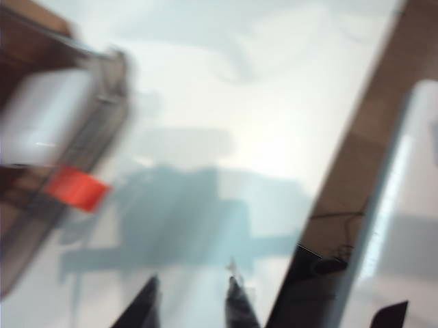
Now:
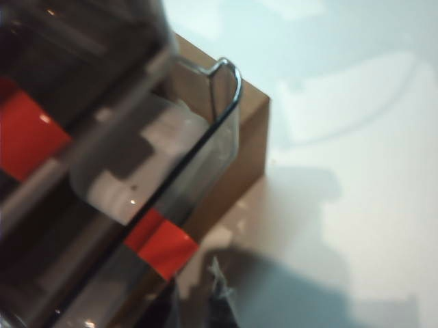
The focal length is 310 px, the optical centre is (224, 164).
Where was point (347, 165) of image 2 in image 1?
[171, 82]
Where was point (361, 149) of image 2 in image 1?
[181, 69]
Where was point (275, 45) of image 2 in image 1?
out of view
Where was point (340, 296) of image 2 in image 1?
[168, 175]
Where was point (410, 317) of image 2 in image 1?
[215, 179]
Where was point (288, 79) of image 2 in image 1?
[118, 12]
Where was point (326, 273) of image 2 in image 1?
[157, 162]
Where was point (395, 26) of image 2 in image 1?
out of view
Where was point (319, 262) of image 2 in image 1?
[152, 155]
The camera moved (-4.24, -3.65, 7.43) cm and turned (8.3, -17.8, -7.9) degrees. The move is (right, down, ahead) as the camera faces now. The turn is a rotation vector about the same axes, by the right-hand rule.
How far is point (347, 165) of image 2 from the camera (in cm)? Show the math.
Match in image 1: (171, 82)
Lens distortion: small
Corrected for the turn = (171, 82) rotated by (-8.3, 17.8, 7.9) degrees = (277, 129)
Parallax in x = 277 − 347 = -70 px
Pixels from centre = 277 − 224 = 53 px
Depth = (focal length × move right − pixels from centre × move ahead) / parallax = (310 × (-4.24) − 53 × 7.43) / (-70) = (-1314.4 − 393.79) / (-70) = -1708.19 / (-70) = 24.4 cm
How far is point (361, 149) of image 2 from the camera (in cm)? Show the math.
Match in image 1: (181, 69)
Lens distortion: small
Corrected for the turn = (181, 69) rotated by (-8.3, 17.8, 7.9) degrees = (288, 118)
Parallax in x = 288 − 361 = -73 px
Pixels from centre = 288 − 224 = 64 px
Depth = (focal length × move right − pixels from centre × move ahead) / parallax = (310 × (-4.24) − 64 × 7.43) / (-73) = (-1314.4 − 475.52) / (-73) = -1789.92 / (-73) = 24.5 cm
